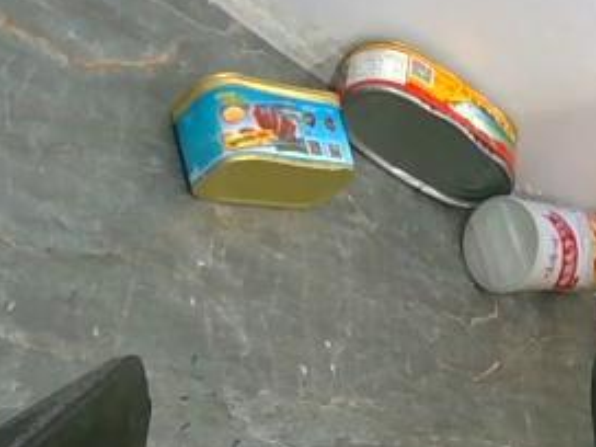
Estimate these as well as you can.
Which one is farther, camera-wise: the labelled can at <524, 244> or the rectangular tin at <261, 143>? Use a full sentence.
Of the labelled can at <524, 244> and the rectangular tin at <261, 143>, the more remote from the camera is the labelled can.
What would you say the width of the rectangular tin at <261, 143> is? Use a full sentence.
The rectangular tin at <261, 143> is roughly 97 mm across.
